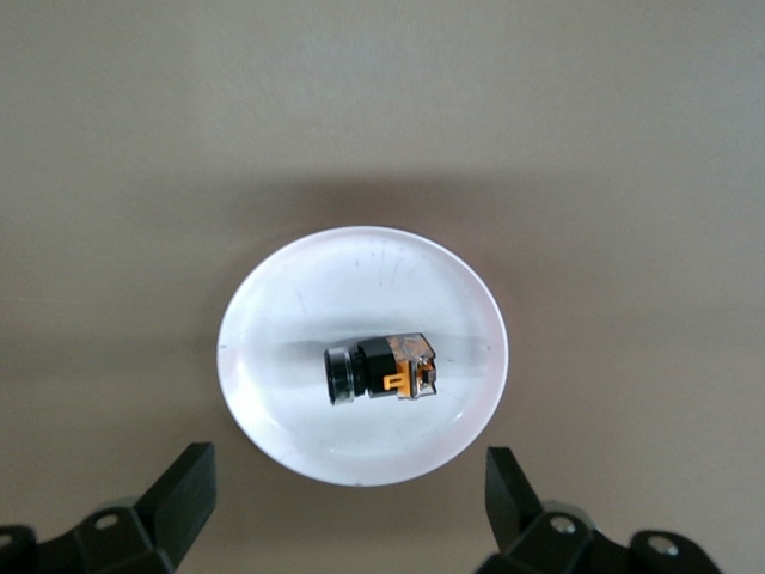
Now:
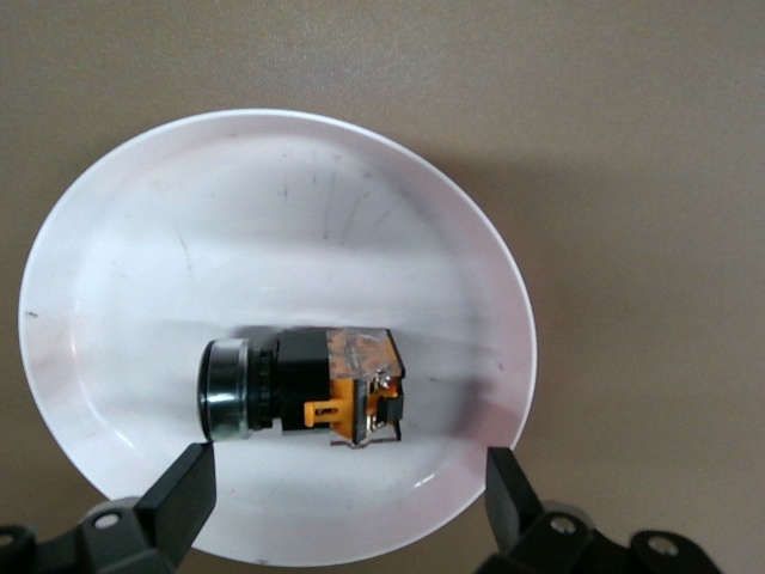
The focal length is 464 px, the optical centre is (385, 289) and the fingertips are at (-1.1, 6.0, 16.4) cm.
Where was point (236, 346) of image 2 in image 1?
[341, 351]
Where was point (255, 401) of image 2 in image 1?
[357, 379]
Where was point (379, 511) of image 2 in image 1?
[427, 441]
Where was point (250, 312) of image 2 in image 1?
[340, 331]
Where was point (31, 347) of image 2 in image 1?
[223, 364]
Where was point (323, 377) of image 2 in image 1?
[391, 362]
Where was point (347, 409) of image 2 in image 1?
[406, 378]
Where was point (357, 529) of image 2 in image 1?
[413, 456]
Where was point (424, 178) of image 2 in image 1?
[433, 250]
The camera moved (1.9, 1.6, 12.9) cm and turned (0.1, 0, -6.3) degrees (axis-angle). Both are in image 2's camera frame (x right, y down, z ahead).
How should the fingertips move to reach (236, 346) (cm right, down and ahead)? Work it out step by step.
Match in image 1: (341, 351)
Lens distortion: small
With the camera's turn undone = (341, 351) rotated by (-0.1, 0, 6.3) degrees = (334, 347)
Parallax in x = 334 - 236 = 98 px
Pixels from centre = 334 - 385 = -51 px
Depth = (focal length × move right - pixels from centre × move ahead) / parallax = (464 × 1.9 - (-51) × 12.9) / 98 = (881.6 - (-657.9)) / 98 = 1539.5 / 98 = 15.7 cm
Right of the camera = (x - centre x) × depth / focal length = (236 - 385) × 15.7 / 464 = -5.0 cm
Down from the camera = (y - centre y) × depth / focal length = (346 - 289) × 15.7 / 464 = 1.9 cm
From the fingertips = (right, down, depth) - fingertips = (-5.0, 1.9, 15.7) - (-1.1, 6.0, 16.4) = (-3.9, -4.1, -0.7) cm
Between the fingers? no
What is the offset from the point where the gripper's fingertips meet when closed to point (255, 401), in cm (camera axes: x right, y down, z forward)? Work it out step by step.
Match in image 1: (357, 379)
Lens distortion: small
With the camera's turn undone = (357, 379) rotated by (-0.1, 0, 6.3) degrees = (347, 376)
Parallax in x = 347 - 255 = 92 px
Pixels from centre = 347 - 385 = -38 px
Depth = (focal length × move right - pixels from centre × move ahead) / parallax = (464 × 1.9 - (-38) × 12.9) / 92 = (881.6 - (-490.2)) / 92 = 1371.8 / 92 = 14.9 cm
Right of the camera = (x - centre x) × depth / focal length = (255 - 385) × 14.9 / 464 = -4.2 cm
Down from the camera = (y - centre y) × depth / focal length = (401 - 289) × 14.9 / 464 = 3.6 cm
From the fingertips = (right, down, depth) - fingertips = (-4.2, 3.6, 14.9) - (-1.1, 6.0, 16.4) = (-3.1, -2.4, -1.5) cm
Between the fingers? no
